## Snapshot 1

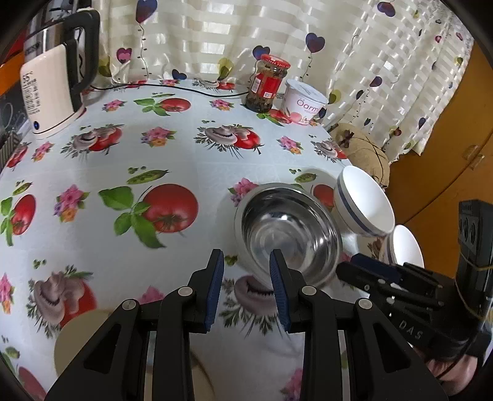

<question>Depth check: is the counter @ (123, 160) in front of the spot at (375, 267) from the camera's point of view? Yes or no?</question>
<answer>no</answer>
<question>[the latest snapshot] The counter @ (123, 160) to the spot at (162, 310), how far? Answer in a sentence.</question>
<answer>The estimated distance from the spot at (162, 310) to the counter @ (123, 160) is 232 millimeters.</answer>
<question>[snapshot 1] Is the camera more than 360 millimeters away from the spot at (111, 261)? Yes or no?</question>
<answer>no</answer>
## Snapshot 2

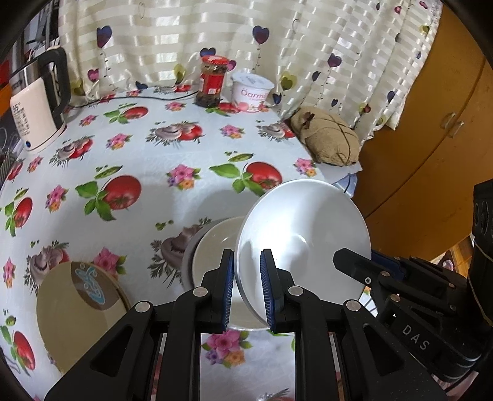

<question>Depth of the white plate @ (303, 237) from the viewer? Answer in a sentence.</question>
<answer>In camera coordinates, the white plate @ (303, 237) has a depth of 164 millimeters.</answer>
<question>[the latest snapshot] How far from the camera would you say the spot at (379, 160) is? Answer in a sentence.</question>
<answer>The camera sees the spot at (379, 160) at a depth of 765 millimeters.</answer>
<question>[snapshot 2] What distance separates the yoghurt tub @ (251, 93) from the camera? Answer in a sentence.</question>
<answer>Looking through the camera, the yoghurt tub @ (251, 93) is about 405 millimeters away.</answer>
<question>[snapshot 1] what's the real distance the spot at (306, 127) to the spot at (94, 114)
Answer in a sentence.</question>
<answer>The straight-line distance between the spot at (306, 127) and the spot at (94, 114) is 486 millimeters.</answer>
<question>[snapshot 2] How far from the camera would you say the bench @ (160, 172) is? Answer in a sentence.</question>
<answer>The bench @ (160, 172) lies at roughly 282 millimeters from the camera.</answer>
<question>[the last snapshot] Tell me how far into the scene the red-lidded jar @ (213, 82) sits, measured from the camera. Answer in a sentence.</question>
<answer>The distance between the lens and the red-lidded jar @ (213, 82) is 368 millimeters.</answer>
